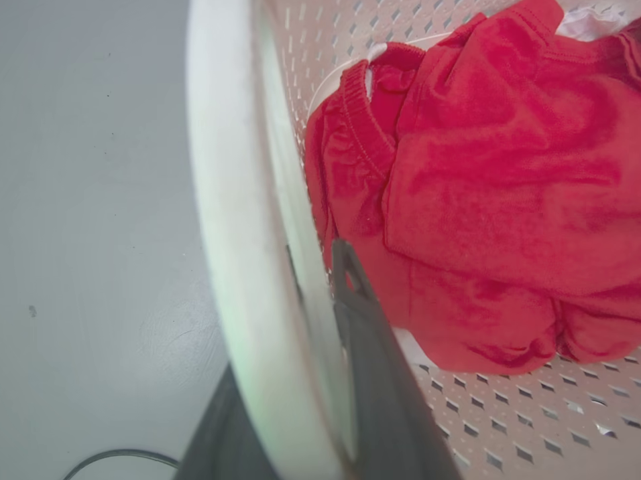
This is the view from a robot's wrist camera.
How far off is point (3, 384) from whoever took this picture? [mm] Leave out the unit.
409
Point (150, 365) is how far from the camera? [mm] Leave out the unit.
410
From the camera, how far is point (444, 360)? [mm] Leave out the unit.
225
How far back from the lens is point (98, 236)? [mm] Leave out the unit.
413
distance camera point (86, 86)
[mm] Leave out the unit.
409
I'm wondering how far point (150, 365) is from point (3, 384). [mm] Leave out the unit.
194
